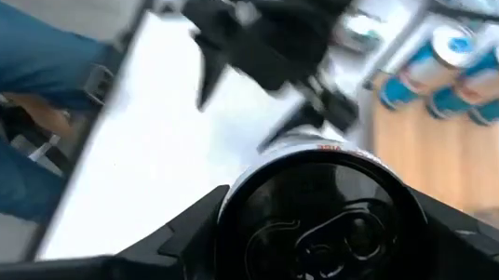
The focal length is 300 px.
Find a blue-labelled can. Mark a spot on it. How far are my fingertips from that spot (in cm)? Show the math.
Where the fingertips would meet: at (311, 204), depth: about 10.9 cm
Blue-labelled can: at (429, 73), depth: about 32.9 cm
Ahead = object depth - fingertip depth = 32.9 - 10.9 = 22.0 cm
Right of the fingertips: about 15.1 cm
Down from the fingertips: about -10.6 cm
Distance = sqrt(ahead^2 + right^2 + down^2) = sqrt(22.0^2 + 15.1^2 + (-10.6)^2) = 28.7 cm
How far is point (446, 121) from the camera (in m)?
0.44
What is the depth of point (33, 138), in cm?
102.4
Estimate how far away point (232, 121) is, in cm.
45.2
